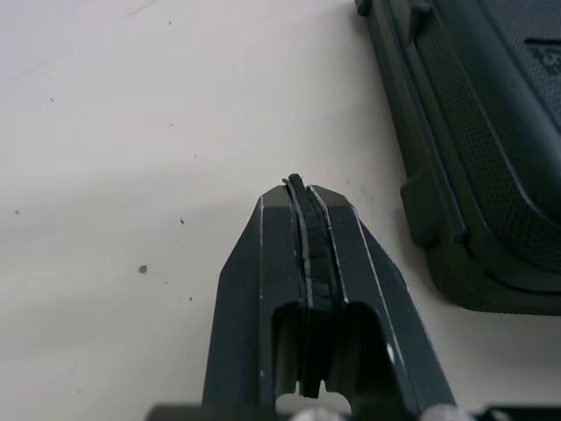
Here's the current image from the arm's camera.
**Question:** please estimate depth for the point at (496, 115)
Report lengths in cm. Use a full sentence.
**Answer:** Along the camera's viewing axis, the point at (496, 115) is 9.6 cm out.

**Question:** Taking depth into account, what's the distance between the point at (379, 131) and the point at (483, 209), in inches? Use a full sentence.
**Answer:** Going straight from the point at (379, 131) to the point at (483, 209) covers 2.8 in.

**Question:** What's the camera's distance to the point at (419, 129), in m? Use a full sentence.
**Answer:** Measured from the camera, the point at (419, 129) is 0.122 m away.

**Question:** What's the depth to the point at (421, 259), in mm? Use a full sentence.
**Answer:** The distance between the lens and the point at (421, 259) is 119 mm.

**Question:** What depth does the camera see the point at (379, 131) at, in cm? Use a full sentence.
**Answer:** The z-distance from the camera to the point at (379, 131) is 15.3 cm.

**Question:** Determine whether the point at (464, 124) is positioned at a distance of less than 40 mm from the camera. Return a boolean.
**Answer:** False

